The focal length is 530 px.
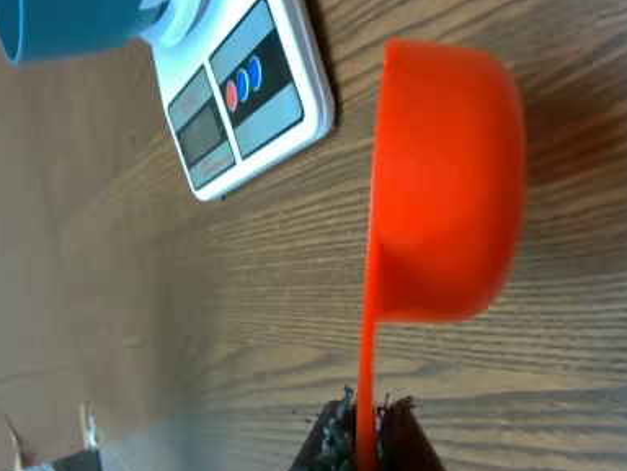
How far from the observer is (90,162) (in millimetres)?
657

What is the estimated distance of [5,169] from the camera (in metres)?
0.929

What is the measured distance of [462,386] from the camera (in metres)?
0.191

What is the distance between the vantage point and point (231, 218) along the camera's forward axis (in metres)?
0.341

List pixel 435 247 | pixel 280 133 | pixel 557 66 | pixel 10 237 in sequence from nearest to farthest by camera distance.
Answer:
pixel 435 247 → pixel 557 66 → pixel 280 133 → pixel 10 237

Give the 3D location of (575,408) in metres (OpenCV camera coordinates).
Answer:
(0.079, 0.052, 0.152)

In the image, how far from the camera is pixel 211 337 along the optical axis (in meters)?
0.401

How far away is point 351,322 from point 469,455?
0.078 meters

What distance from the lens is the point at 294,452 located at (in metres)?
0.315

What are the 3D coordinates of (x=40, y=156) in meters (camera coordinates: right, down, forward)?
(-0.459, -0.135, 0.958)

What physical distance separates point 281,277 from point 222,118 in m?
0.090

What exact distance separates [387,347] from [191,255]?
0.221 m

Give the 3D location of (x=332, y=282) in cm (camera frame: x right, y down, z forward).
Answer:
(1.0, 2.2, 25.4)

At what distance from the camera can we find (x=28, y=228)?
937 millimetres

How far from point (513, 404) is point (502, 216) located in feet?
0.333

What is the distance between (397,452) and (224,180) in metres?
0.246

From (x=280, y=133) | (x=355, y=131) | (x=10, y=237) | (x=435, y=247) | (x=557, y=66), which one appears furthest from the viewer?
(x=10, y=237)

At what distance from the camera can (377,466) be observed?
0.072m

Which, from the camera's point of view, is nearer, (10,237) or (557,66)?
(557,66)

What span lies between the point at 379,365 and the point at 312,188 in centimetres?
8.8

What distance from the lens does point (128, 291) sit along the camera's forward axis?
58.9 cm

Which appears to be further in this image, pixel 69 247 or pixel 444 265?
pixel 69 247

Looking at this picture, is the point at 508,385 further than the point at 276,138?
No
